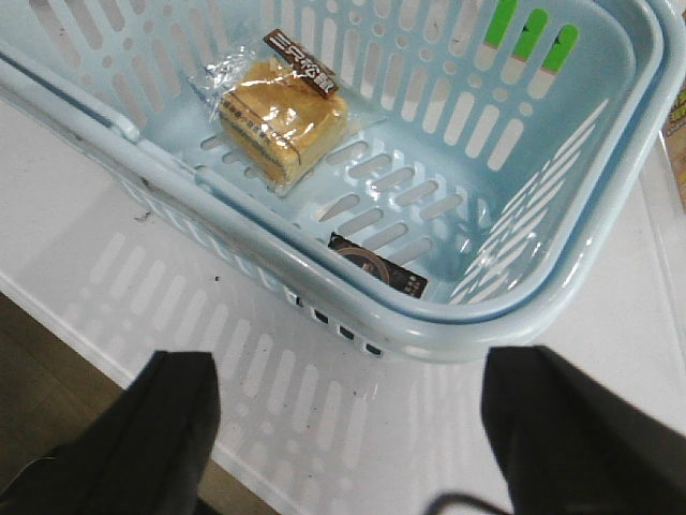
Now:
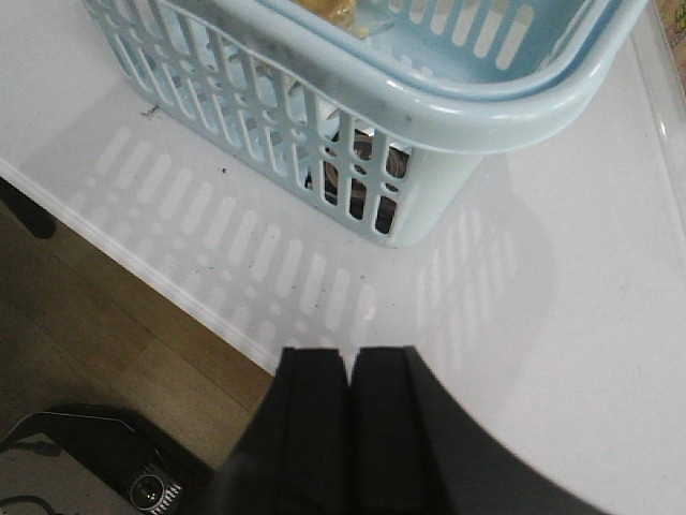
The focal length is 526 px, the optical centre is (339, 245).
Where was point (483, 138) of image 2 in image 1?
[461, 355]
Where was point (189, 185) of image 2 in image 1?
[182, 294]
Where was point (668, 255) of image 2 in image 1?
[662, 363]
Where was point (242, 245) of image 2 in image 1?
[234, 358]
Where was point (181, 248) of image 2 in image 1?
hidden
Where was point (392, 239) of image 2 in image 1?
[384, 358]
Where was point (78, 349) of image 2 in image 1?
[81, 388]
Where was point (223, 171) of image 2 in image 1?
[216, 279]
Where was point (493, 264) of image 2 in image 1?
hidden
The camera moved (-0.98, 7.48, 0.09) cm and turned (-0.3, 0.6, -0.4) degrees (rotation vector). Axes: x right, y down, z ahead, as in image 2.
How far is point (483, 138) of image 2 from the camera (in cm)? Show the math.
Match in image 1: (461, 355)
Lens distortion: small
Corrected for the turn = (461, 355) rotated by (0.3, -0.6, 0.4) degrees = (454, 353)
Disparity in y = 353 - 138 = 215 px
Pixels from centre = 353 - 245 = 108 px
Depth = (focal length * move down - pixels from centre * move ahead) / disparity = (526 * 7.48 - 108 * 0.09) / 215 = (3934.48 - 9.72) / 215 = 3924.76 / 215 = 18.3 cm
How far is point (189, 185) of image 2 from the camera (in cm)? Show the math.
Match in image 1: (182, 294)
Lens distortion: small
Corrected for the turn = (182, 294) rotated by (0.3, -0.6, 0.4) degrees = (176, 290)
Disparity in y = 290 - 185 = 105 px
Pixels from centre = 290 - 245 = 45 px
Depth = (focal length * move down - pixels from centre * move ahead) / disparity = (526 * 7.48 - 45 * 0.09) / 105 = (3934.48 - 4.05) / 105 = 3930.43 / 105 = 37.4 cm
